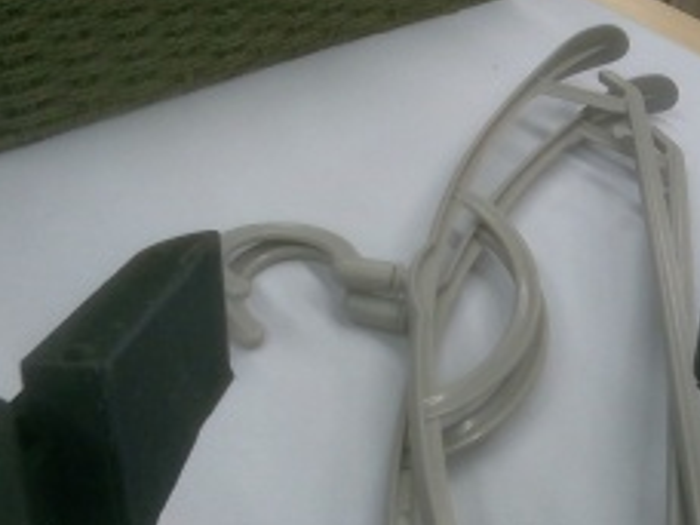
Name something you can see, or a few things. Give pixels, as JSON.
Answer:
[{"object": "hangers", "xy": [489, 271]}]

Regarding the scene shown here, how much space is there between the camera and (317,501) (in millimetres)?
224

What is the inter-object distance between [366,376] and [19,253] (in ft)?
0.525

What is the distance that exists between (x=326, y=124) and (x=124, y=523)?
312 millimetres

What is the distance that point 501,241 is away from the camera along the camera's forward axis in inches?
11.19

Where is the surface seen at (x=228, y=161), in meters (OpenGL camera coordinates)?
(-0.061, 0.052, -0.344)

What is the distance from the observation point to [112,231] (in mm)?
307

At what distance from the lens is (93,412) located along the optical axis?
69 millimetres

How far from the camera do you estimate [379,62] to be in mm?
415

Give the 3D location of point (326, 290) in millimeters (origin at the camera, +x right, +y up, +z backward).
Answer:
(-9, -11, -286)

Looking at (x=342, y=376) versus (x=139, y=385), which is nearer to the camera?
(x=139, y=385)

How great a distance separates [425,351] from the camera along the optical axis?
0.814 ft

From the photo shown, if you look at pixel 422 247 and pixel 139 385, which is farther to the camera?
pixel 422 247

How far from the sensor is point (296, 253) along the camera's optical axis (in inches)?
11.66

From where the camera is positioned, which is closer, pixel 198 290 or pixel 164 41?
pixel 198 290

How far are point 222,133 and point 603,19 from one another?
0.298 meters

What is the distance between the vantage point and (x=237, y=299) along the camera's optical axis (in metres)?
0.277

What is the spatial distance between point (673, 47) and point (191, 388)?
462mm
